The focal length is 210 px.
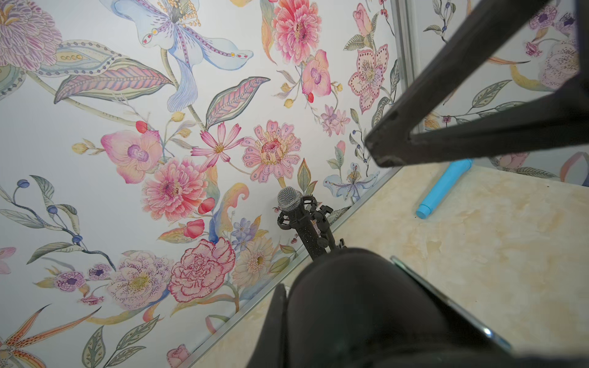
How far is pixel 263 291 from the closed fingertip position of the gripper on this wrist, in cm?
52.1

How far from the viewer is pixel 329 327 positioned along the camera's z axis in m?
0.06

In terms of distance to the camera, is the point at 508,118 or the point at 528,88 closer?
the point at 508,118

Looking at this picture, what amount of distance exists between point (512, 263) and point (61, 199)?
0.78 meters

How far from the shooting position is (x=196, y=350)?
50.7 centimetres

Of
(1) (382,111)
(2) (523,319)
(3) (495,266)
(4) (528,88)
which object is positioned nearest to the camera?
(2) (523,319)

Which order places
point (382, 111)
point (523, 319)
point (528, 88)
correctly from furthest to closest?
point (382, 111)
point (528, 88)
point (523, 319)

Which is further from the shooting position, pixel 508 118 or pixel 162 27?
pixel 162 27

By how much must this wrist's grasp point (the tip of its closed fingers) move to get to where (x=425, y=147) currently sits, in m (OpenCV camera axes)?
(0.044, -0.060, -0.028)

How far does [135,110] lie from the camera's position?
0.35m

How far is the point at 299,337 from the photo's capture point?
65mm

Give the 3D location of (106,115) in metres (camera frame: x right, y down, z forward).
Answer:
(-0.297, -0.097, 0.332)

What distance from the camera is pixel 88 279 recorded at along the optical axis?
0.37 meters

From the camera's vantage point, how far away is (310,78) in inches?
19.51

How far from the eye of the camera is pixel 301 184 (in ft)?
1.81

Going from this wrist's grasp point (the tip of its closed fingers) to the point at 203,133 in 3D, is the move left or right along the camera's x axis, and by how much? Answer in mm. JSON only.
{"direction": "left", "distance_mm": 174}

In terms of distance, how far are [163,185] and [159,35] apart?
24.2 centimetres

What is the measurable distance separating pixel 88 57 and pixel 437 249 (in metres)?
0.71

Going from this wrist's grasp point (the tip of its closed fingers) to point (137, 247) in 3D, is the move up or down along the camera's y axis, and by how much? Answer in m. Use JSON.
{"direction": "down", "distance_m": 0.072}

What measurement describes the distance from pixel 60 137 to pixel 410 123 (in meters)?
0.46

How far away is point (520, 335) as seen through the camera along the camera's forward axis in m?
0.31

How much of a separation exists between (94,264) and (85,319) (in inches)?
4.18

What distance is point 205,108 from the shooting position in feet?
1.31

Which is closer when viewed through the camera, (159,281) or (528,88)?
(159,281)

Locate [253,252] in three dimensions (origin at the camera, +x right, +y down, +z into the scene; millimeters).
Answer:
(-97, 174, 527)

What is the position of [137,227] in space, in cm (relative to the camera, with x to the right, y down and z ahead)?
(-29.0, 8.4, 38.8)

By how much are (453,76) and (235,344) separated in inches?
23.15
